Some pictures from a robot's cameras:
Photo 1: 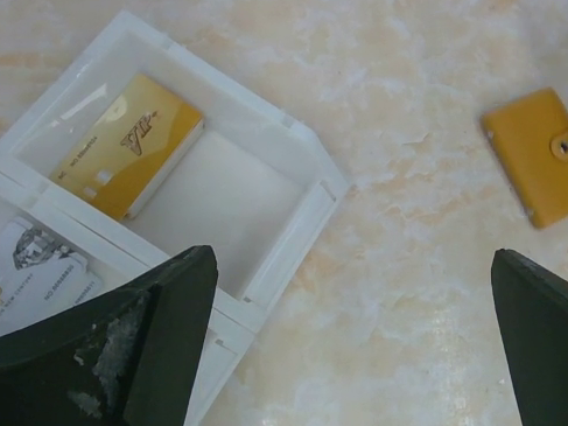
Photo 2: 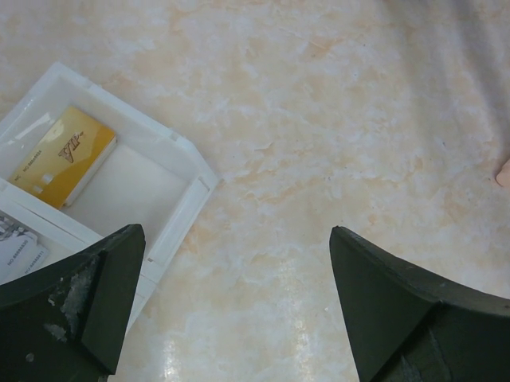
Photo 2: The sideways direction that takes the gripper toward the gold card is left.
